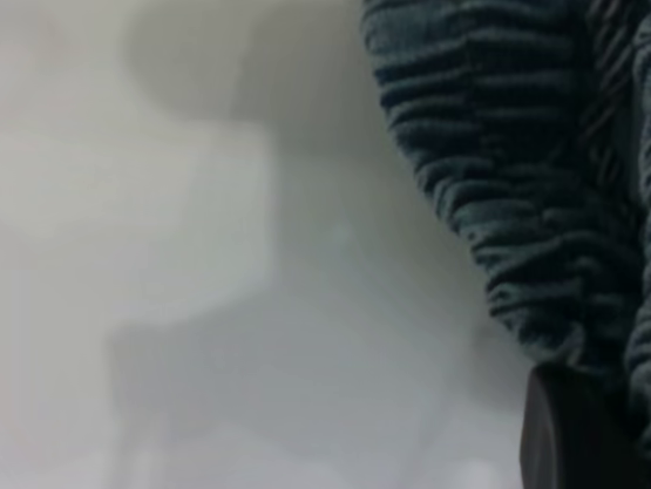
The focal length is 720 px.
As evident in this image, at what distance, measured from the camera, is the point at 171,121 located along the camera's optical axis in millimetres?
184

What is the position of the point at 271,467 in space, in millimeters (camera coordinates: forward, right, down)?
(201, -15, 63)

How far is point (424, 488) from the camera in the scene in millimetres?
205

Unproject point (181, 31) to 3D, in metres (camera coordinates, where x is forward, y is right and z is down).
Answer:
(0.181, -0.036, -0.053)

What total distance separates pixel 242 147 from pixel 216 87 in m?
0.016

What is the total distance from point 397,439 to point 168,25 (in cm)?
12.6

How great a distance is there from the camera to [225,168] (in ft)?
0.612

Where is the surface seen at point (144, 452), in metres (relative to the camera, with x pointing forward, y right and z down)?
(0.198, -0.049, 0.057)

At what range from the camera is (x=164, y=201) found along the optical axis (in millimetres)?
187

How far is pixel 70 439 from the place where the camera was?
7.73 inches

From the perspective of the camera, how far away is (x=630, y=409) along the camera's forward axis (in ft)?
0.378

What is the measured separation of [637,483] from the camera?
89 mm

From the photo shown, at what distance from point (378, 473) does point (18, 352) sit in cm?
10.3

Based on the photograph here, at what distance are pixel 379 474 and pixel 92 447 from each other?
0.261 ft

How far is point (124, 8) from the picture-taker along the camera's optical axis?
179 millimetres

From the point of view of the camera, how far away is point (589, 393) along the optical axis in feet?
0.377

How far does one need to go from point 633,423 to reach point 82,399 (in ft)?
0.461

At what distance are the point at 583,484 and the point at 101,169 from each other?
140 millimetres
